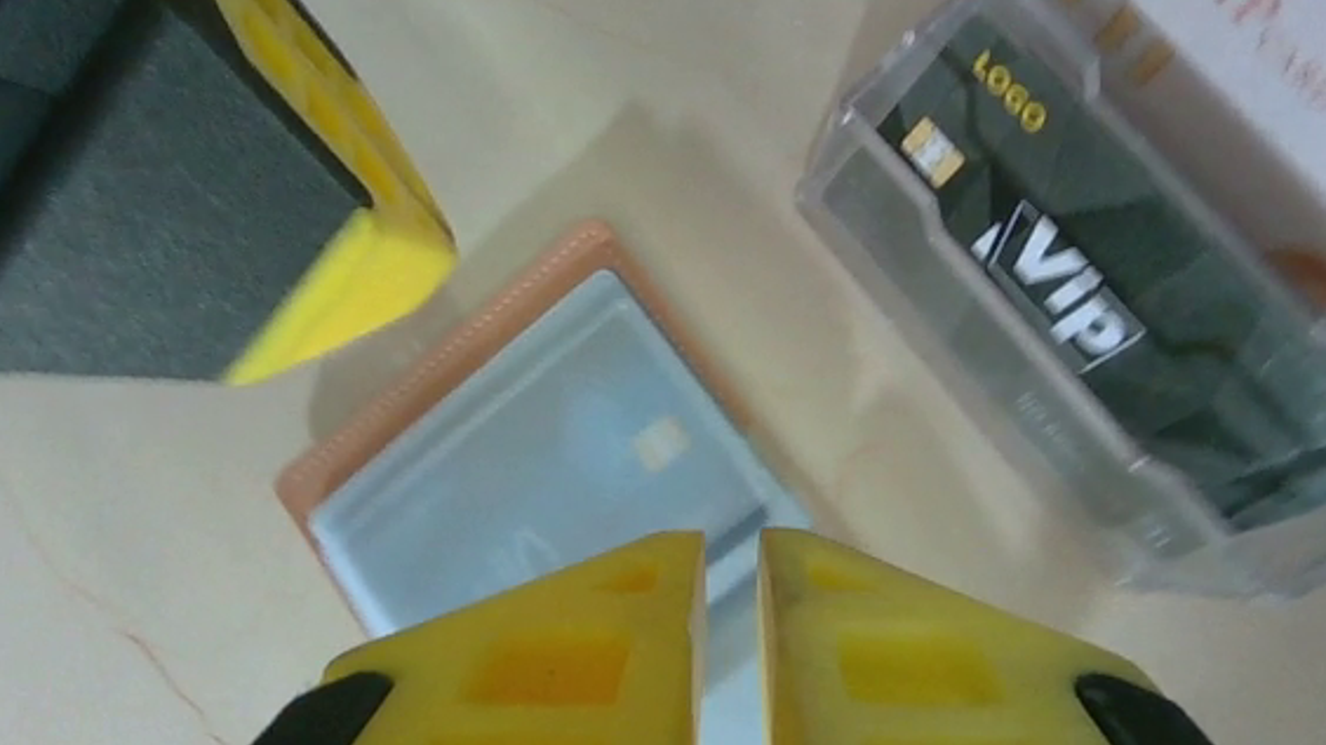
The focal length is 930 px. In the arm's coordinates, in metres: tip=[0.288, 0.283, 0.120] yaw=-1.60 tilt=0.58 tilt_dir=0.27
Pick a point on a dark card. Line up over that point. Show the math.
Dark card: at (1101, 320)
Spot straight below the gripper: (824, 450)
Offset right in the picture ≈ 0.049 m
Offset up in the picture ≈ 0.026 m
Picture right, in the arm's axes = (cos(yaw), sin(yaw)) = (cos(-1.60), sin(-1.60)) = (-0.029, -1.000)
Picture up, in the arm's axes = (-sin(yaw), cos(yaw)) = (1.000, -0.029)
Move = offset right × picture right + offset up × picture up = 0.049 × (-0.029, -1.000) + 0.026 × (1.000, -0.029) = (0.025, -0.050) m
Target = tip + move = (0.288, 0.283) + (0.025, -0.050) = (0.313, 0.233) m
Distance to move = √(0.025² + (-0.050)²) = 0.056 m
Already lined up (within 0.02 m)? 0.056 ≥ 0.02, so no
